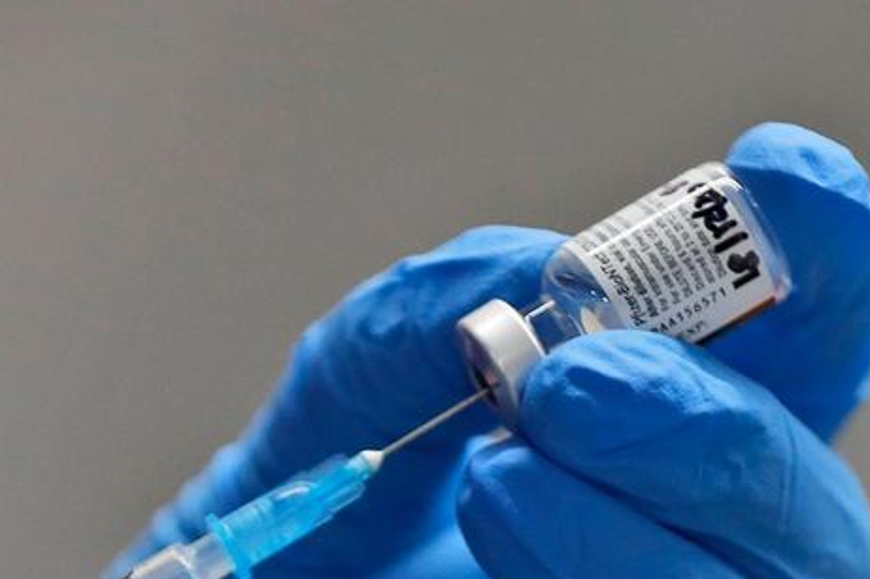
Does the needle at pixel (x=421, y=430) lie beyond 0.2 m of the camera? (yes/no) yes
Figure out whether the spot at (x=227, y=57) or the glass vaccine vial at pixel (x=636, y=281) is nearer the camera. The glass vaccine vial at pixel (x=636, y=281) is in front.
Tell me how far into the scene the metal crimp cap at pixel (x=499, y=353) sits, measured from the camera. It's 28.7 cm away.
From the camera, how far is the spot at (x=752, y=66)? Somewhere near 39.4 cm.
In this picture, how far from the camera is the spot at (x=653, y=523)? The camera is 29.2 cm from the spot at (x=653, y=523).
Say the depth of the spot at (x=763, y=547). 29.5 cm, roughly.
